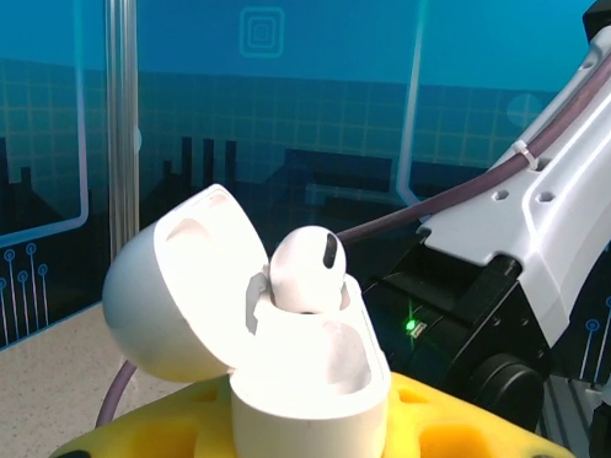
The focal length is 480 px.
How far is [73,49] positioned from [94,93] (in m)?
0.077

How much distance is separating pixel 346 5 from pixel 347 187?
26.9 cm

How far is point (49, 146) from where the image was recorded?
73.2cm

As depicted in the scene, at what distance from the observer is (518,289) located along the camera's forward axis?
174 millimetres

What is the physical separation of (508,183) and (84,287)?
2.636 ft

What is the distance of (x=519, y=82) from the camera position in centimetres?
64.8

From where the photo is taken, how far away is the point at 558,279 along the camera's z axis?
0.190 m

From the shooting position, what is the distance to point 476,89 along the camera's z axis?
2.185 ft

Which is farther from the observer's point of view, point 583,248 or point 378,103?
point 378,103

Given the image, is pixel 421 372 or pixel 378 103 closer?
pixel 421 372

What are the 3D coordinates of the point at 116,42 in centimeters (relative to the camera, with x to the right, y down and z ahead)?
(-32.2, -31.8, 80.5)

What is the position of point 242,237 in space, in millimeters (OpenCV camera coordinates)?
(-12, 2, 91)

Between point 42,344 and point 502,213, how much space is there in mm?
705

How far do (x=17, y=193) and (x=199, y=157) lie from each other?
28.4 centimetres

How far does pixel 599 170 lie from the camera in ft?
0.656

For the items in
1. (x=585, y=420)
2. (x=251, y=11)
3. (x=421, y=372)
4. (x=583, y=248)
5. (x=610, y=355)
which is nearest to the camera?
(x=421, y=372)

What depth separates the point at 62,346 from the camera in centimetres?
69.2

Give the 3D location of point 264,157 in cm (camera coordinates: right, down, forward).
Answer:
(-6.7, -11.8, 79.1)

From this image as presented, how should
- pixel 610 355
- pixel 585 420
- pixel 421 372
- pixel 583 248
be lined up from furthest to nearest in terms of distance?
pixel 610 355 → pixel 585 420 → pixel 583 248 → pixel 421 372

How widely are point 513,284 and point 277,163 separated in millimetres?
637

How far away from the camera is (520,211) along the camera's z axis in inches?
7.73

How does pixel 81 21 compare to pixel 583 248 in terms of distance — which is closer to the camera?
pixel 583 248

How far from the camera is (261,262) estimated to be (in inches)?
3.61
